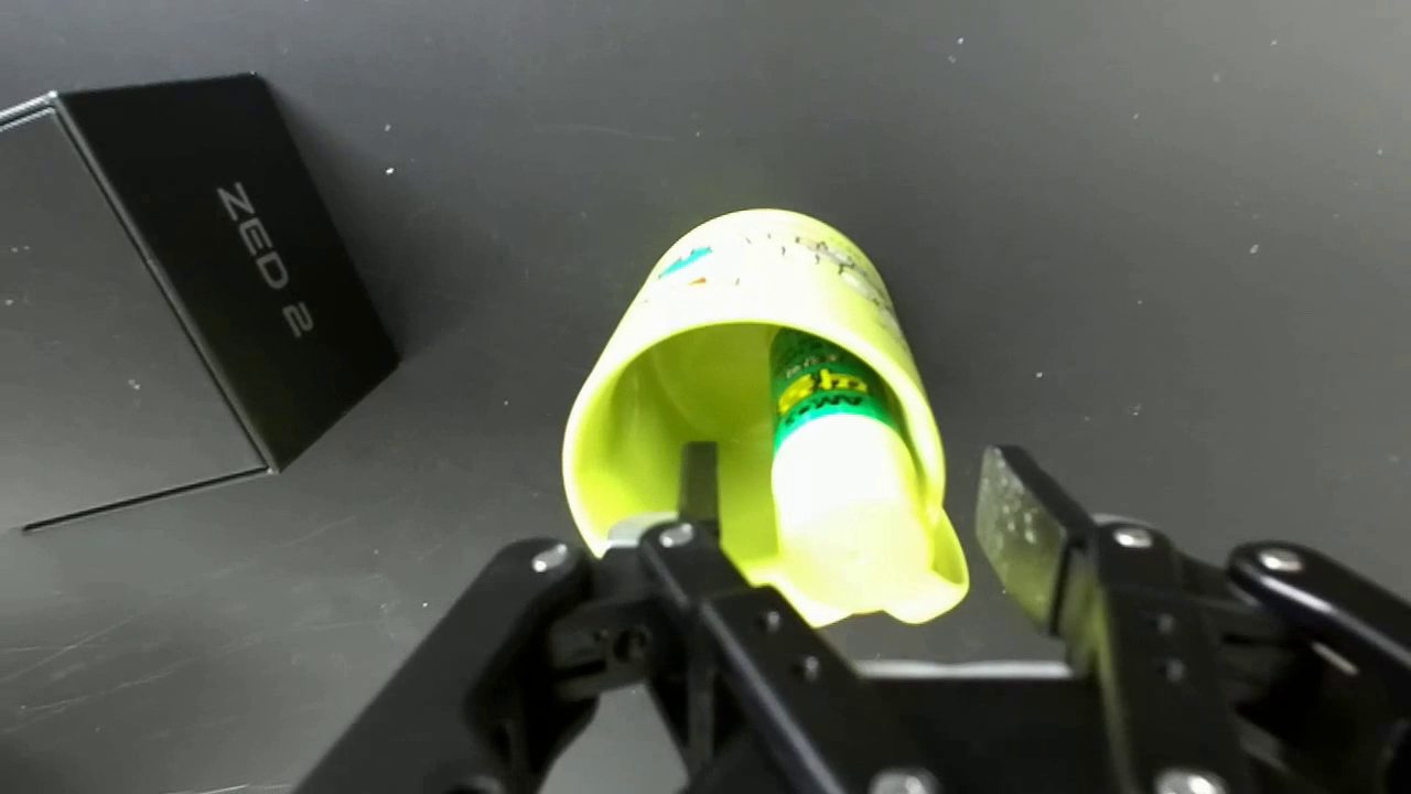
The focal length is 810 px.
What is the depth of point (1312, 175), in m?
0.237
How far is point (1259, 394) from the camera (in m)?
0.267
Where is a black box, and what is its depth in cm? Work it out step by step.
Pixel: (200, 276)
Opposite edges: (163, 85), (202, 485)
Apparent size = √((202 - 163)² + (485 - 85)²) = 402 px
Actual size ≈ 10.7 cm
Depth = focal length · actual size / apparent size = 810 · 10.7 / 402 = 21.6 cm
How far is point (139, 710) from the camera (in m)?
0.387
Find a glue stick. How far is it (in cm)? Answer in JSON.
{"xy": [844, 463], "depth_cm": 17.4}
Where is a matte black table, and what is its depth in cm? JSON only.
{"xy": [1158, 167], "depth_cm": 24.0}
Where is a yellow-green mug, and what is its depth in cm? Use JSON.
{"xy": [760, 276], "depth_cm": 18.6}
